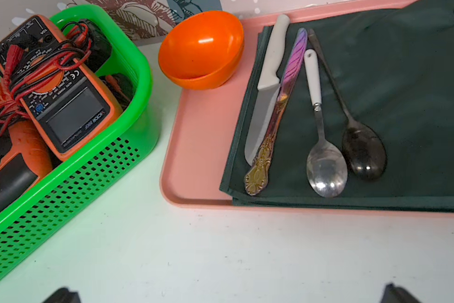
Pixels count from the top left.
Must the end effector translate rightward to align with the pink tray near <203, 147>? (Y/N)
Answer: N
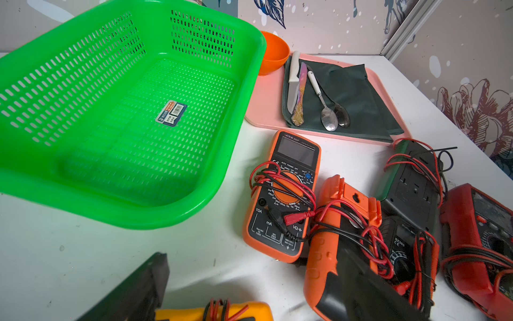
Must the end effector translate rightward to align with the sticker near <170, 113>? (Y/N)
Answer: N
